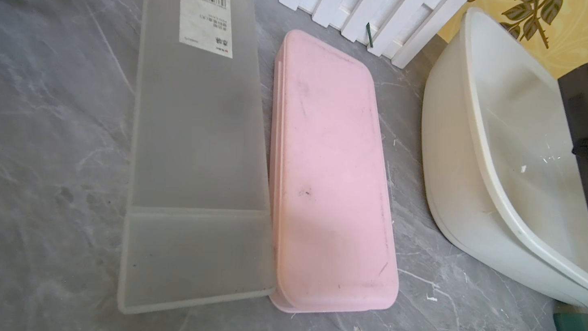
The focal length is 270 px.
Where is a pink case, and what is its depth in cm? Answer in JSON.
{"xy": [336, 258], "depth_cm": 16.8}
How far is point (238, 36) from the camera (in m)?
0.19
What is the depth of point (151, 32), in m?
0.16
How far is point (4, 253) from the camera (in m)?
0.12
